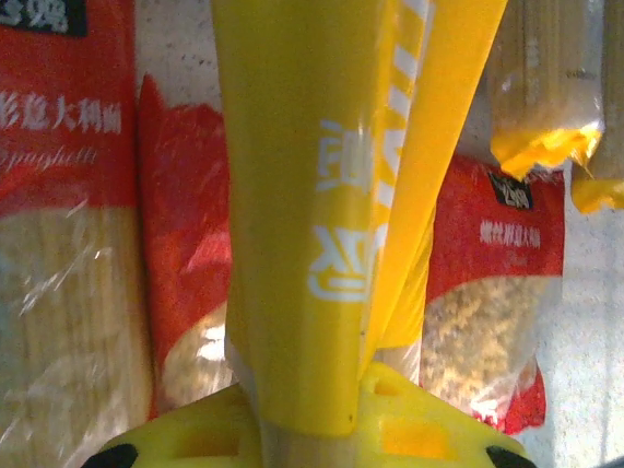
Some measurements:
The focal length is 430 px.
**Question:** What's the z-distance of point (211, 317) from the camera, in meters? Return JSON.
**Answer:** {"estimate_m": 0.18}

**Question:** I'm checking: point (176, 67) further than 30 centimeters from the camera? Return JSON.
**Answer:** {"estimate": false}

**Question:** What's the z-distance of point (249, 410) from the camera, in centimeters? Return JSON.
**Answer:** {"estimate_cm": 7}

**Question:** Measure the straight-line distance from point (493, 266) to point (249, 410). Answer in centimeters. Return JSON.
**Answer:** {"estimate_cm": 24}

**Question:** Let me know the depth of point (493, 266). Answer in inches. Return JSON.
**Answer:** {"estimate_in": 11}

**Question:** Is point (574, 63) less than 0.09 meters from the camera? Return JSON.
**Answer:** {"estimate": false}

